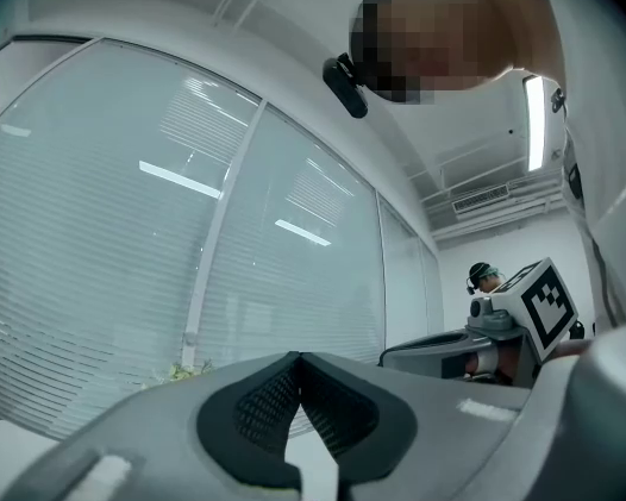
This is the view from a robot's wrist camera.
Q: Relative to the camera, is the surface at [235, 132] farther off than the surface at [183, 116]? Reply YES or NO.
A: YES
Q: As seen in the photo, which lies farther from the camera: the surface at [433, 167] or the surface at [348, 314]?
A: The surface at [433, 167]
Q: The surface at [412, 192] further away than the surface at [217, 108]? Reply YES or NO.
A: YES
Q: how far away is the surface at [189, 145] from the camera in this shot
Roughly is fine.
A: Approximately 530 mm
